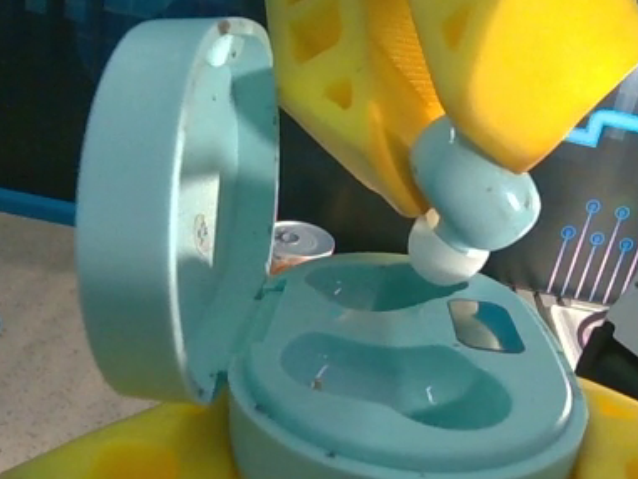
Q1. Can you measure point column 5, row 178 to the lid at column 168, row 231, in cm? Answer in a sentence.
A1. The lid at column 168, row 231 lies at a distance from point column 5, row 178 of about 85.6 cm.

Q2. Is point column 64, row 116 nearer to the camera than the lid at column 168, row 231, or the other way round? Answer in a sentence.
A2. Looking at the lid at column 168, row 231 and point column 64, row 116, what sits nearer the lens is the lid at column 168, row 231.

Q3. i need the depth for point column 230, row 357
Report lengths in cm. Answer in a sentence.
A3. From where the picture was taken, point column 230, row 357 is about 8.1 cm away.

